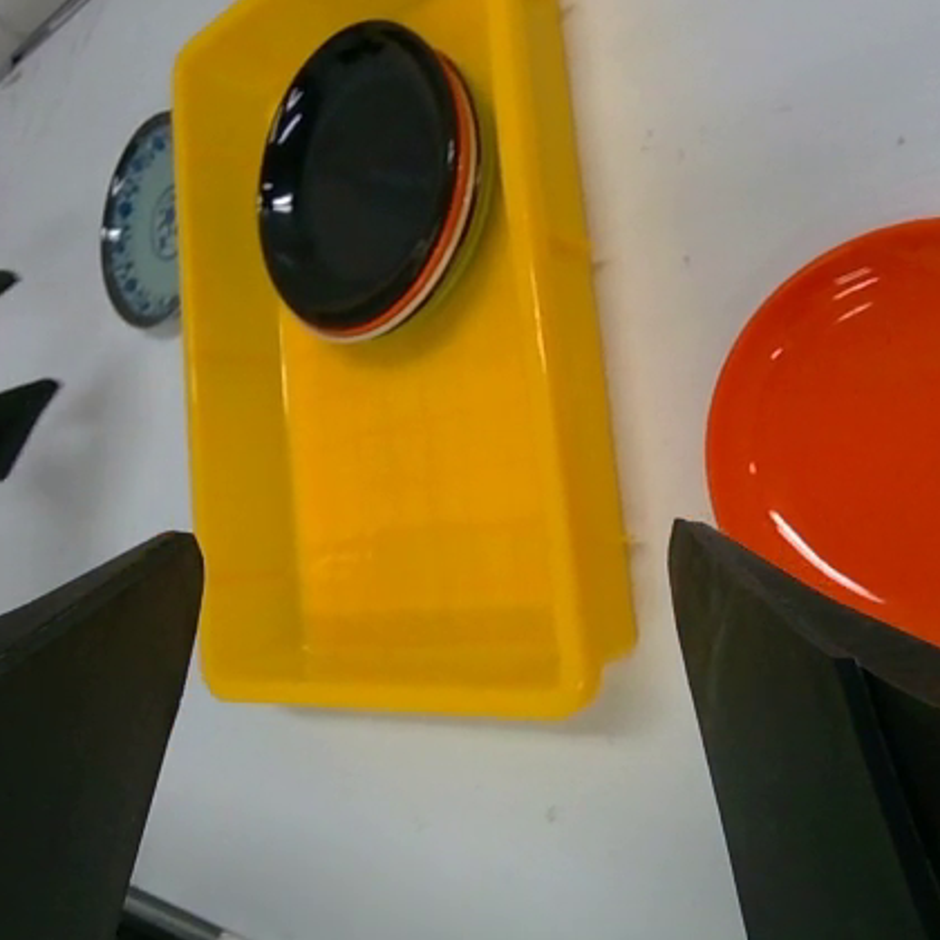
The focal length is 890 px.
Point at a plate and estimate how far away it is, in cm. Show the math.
Position in the image: (139, 211)
Edges: (139, 126), (139, 325)
Size in pixels = 325 - 126 = 199 px
Actual size ≈ 14.4 cm
Distance = focal length × actual size / size in pixels = 890 × 14.4 / 199 = 64.4 cm
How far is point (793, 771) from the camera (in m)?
0.10
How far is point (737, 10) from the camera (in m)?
0.35
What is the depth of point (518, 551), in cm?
40.4
